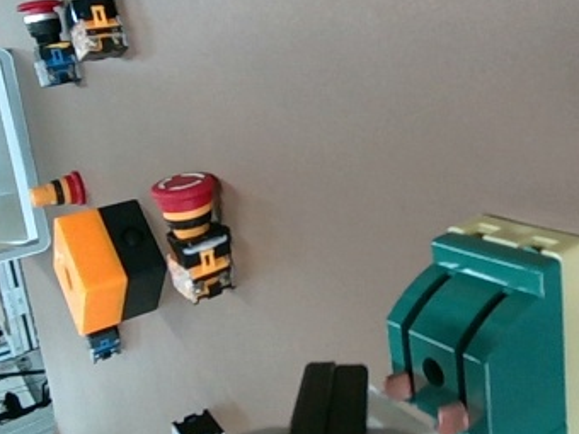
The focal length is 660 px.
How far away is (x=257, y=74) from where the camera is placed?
33.4 centimetres

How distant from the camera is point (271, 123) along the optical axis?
0.334m

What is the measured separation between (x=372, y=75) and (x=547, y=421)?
139 mm

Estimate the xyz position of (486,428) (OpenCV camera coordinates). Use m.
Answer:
(0.053, 0.057, 0.175)

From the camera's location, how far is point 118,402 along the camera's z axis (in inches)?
33.09

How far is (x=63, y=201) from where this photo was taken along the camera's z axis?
2.423ft

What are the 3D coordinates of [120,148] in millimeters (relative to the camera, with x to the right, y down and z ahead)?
(-141, -58, 576)

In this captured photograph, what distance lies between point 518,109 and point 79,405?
1.052 metres

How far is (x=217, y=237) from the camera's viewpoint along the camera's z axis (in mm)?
411

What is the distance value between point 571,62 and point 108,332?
2.127 feet

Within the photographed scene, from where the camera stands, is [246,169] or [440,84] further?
[246,169]

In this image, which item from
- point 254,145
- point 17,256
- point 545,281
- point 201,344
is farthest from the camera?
point 17,256

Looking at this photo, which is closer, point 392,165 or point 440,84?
point 440,84

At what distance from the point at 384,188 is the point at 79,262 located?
33.3 centimetres

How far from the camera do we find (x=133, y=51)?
1.598ft

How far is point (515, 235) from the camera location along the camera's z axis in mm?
196

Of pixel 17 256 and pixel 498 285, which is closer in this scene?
pixel 498 285

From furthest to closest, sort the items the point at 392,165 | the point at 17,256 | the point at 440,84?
the point at 17,256 → the point at 392,165 → the point at 440,84

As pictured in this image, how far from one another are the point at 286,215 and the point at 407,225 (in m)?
0.099

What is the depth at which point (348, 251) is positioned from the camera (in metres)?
0.301

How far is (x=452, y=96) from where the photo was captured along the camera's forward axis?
21.8cm

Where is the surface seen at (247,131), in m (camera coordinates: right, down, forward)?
(-0.022, -0.046, 0.360)

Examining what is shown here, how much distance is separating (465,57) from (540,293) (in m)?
0.081
